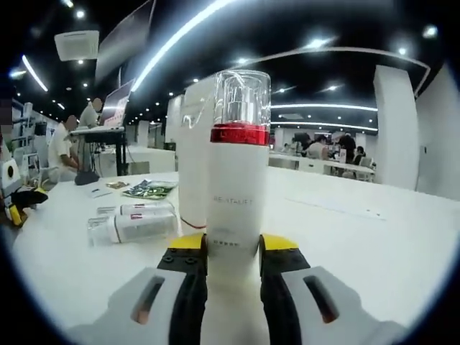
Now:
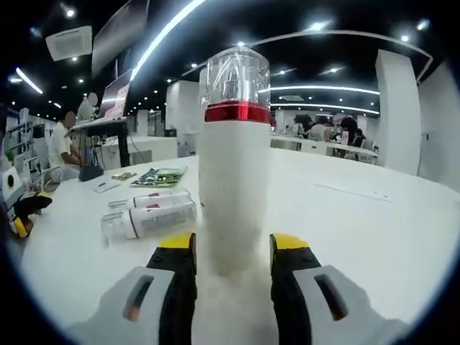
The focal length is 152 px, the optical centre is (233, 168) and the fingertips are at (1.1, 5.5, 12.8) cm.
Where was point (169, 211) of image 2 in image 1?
[150, 221]
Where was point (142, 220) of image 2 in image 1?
[124, 227]
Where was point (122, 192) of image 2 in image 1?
[113, 199]
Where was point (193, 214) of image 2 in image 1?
[173, 226]
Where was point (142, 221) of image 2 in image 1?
[124, 228]
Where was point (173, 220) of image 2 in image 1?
[153, 230]
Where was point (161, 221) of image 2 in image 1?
[141, 229]
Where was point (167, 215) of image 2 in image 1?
[148, 224]
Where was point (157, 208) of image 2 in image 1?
[140, 217]
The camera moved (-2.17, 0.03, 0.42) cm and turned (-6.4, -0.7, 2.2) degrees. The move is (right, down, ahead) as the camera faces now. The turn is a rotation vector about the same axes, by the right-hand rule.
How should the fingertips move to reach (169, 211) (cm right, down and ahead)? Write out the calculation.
In image 1: (150, 221)
Lens distortion: too large to triangulate
Estimated depth ≈ 15.8 cm
Right of the camera ≈ -7.2 cm
Down from the camera ≈ 4.9 cm
From the fingertips = (right, down, depth) − fingertips = (-7.2, 4.9, 15.8) − (1.1, 5.5, 12.8) = (-8.3, -0.6, 3.0) cm
Between the fingers? no
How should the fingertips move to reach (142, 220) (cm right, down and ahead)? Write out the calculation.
In image 1: (124, 227)
Lens distortion: too large to triangulate
Estimated depth ≈ 13.5 cm
Right of the camera ≈ -9.7 cm
Down from the camera ≈ 5.5 cm
From the fingertips = (right, down, depth) − fingertips = (-9.7, 5.5, 13.5) − (1.1, 5.5, 12.8) = (-10.8, 0.0, 0.7) cm
Between the fingers? no
